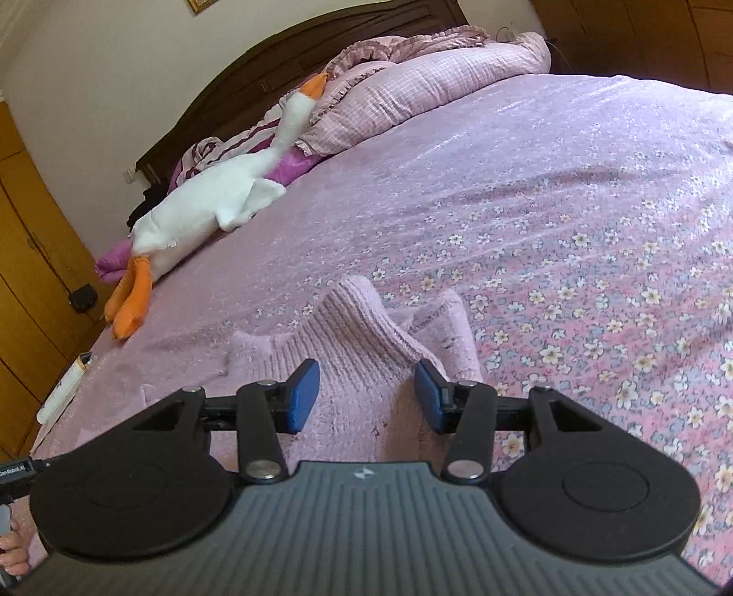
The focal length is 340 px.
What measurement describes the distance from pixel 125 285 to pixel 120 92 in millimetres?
1489

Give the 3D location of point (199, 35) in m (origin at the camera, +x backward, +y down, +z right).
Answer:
(-1.361, -1.420, -0.936)

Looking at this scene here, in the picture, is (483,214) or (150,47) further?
(150,47)

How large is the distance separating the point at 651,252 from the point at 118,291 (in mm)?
1293

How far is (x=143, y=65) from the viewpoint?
4.567 feet

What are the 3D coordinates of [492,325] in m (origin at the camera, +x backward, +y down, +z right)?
(-0.186, 0.021, 0.072)

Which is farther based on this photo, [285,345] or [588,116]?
[588,116]

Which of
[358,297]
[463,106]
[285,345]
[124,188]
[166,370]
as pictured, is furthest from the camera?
[124,188]

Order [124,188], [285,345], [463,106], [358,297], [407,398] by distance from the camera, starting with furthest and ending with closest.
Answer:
[124,188]
[463,106]
[285,345]
[358,297]
[407,398]

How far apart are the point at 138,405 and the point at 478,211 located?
0.380m

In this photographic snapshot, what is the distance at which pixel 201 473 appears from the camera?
51mm

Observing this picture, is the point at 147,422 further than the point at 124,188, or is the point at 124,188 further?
the point at 124,188

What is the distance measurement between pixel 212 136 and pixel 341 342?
5.924 feet

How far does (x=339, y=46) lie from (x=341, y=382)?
185.3 cm

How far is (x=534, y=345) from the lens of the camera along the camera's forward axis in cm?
16.0

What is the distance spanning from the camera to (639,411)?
0.335 feet

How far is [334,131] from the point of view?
0.875 metres

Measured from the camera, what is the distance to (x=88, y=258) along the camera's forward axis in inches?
77.62

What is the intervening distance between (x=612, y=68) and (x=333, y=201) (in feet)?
5.203

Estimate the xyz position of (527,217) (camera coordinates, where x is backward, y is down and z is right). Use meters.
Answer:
(-0.251, -0.057, 0.130)

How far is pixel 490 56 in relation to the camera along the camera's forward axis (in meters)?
0.826

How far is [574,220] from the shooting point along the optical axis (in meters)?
0.218

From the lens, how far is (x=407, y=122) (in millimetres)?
853
